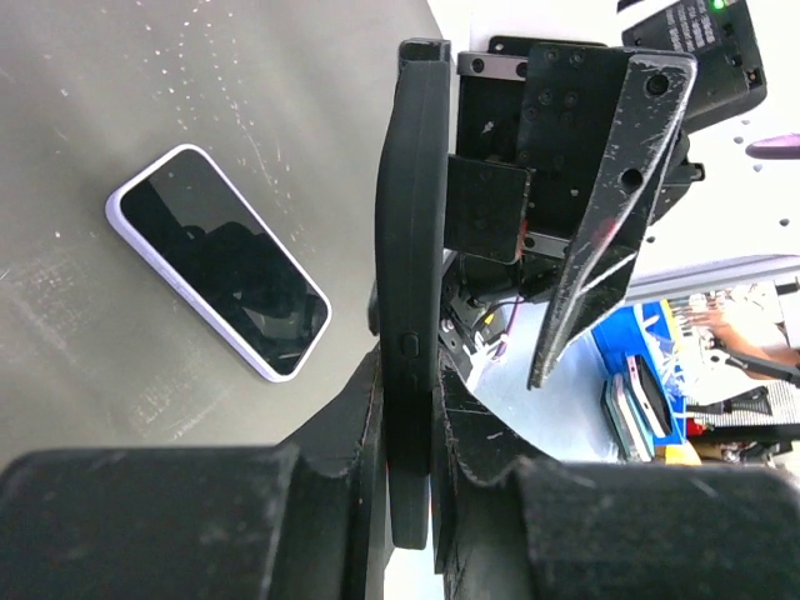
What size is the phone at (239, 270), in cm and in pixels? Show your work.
True size ≈ 15.1 cm
Endpoints: (141, 172), (315, 345)
Apparent size = √((315 - 141)² + (345 - 172)²) = 245 px
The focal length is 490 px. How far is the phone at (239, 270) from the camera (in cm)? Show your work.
Distance = focal length × true size / apparent size = 490 × 15.1 / 245 = 30.2 cm
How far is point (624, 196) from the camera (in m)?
0.176
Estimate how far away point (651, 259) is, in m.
0.741
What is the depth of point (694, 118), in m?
0.248
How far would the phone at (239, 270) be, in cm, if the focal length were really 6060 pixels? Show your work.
Distance = focal length × true size / apparent size = 6060 × 15.1 / 245 = 373.5 cm
